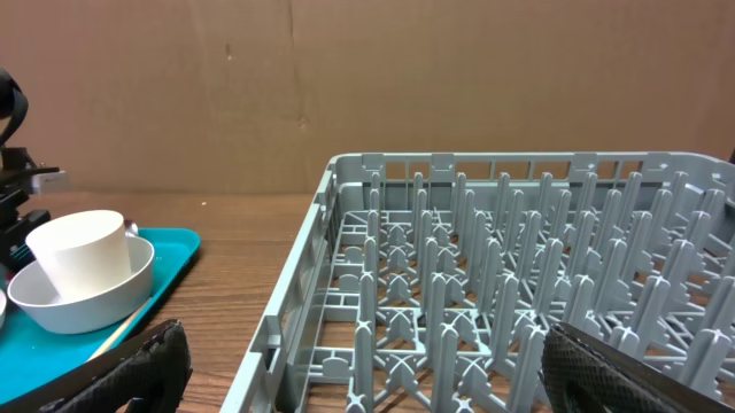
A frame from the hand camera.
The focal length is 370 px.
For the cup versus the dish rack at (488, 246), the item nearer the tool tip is the dish rack.
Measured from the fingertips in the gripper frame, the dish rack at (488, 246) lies 106 mm to the right, 94 mm down and 207 mm forward.
